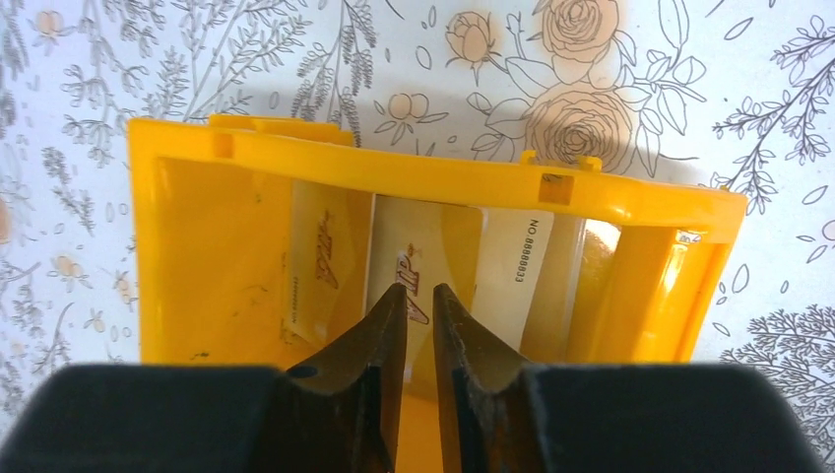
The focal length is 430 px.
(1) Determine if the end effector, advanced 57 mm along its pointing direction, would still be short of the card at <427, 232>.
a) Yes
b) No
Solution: b)
